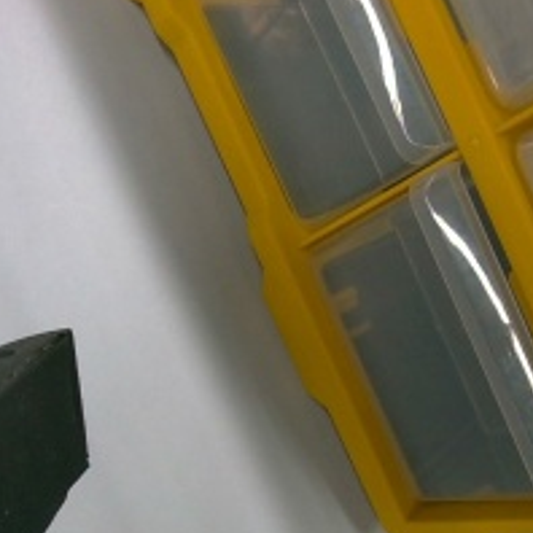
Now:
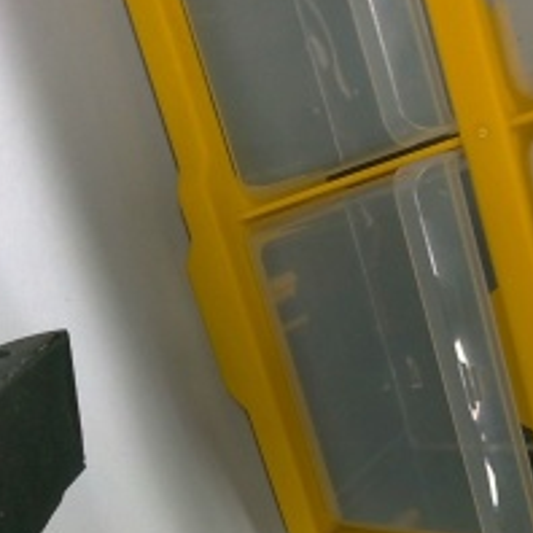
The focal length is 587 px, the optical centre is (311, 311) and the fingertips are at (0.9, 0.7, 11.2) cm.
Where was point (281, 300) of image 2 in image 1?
[344, 310]
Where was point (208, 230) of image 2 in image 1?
[275, 259]
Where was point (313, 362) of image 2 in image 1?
[378, 360]
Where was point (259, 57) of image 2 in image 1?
[298, 114]
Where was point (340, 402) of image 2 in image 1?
[406, 392]
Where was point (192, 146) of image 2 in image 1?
[254, 192]
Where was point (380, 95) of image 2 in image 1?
[390, 128]
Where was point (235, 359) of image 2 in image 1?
[313, 366]
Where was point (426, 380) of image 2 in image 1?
[472, 364]
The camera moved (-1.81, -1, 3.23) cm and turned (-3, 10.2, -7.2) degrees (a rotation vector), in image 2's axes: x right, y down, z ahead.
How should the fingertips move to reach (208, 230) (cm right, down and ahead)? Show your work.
In image 1: (275, 259)
Lens distortion: small
With the camera's turn undone = (275, 259) rotated by (3, -10.2, 7.2) degrees = (177, 215)
Parallax in x = 177 - 208 = -31 px
Pixels from centre = 177 - 311 = -134 px
Depth = (focal length * move right - pixels from centre * move ahead) / parallax = (587 * (-1.81) - (-134) * 3.23) / (-31) = (-1062.47 - (-432.82)) / (-31) = -629.65 / (-31) = 20.3 cm
Right of the camera = (x - centre x) * depth / focal length = (208 - 311) * 20.3 / 587 = -3.6 cm
Down from the camera = (y - centre y) * depth / focal length = (230 - 311) * 20.3 / 587 = -2.8 cm
From the fingertips = (right, down, depth) - fingertips = (-3.6, -2.8, 20.3) - (0.9, 0.7, 11.2) = (-4.5, -3.5, 9.1) cm
If I closed now, would that point be between the fingertips? no
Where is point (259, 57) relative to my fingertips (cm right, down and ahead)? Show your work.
In image 1: (298, 114)
Lens distortion: small
With the camera's turn undone = (298, 114) rotated by (3, -10.2, 7.2) degrees = (219, 69)
Parallax in x = 219 - 259 = -40 px
Pixels from centre = 219 - 311 = -92 px
Depth = (focal length * move right - pixels from centre * move ahead) / parallax = (587 * (-1.81) - (-92) * 3.23) / (-40) = (-1062.47 - (-297.16)) / (-40) = -765.31 / (-40) = 19.1 cm
Right of the camera = (x - centre x) * depth / focal length = (259 - 311) * 19.1 / 587 = -1.7 cm
Down from the camera = (y - centre y) * depth / focal length = (57 - 311) * 19.1 / 587 = -8.3 cm
From the fingertips = (right, down, depth) - fingertips = (-1.7, -8.3, 19.1) - (0.9, 0.7, 11.2) = (-2.6, -9.0, 7.9) cm
If I closed now, would that point be between the fingertips? no
